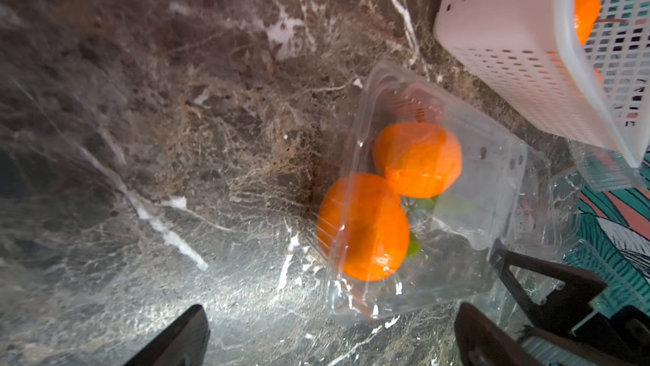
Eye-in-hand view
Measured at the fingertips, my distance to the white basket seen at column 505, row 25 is 19.4 cm.
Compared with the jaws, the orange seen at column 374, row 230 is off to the right.
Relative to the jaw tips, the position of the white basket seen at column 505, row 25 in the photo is higher.
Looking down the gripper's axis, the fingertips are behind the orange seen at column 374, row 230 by 5.7 cm.
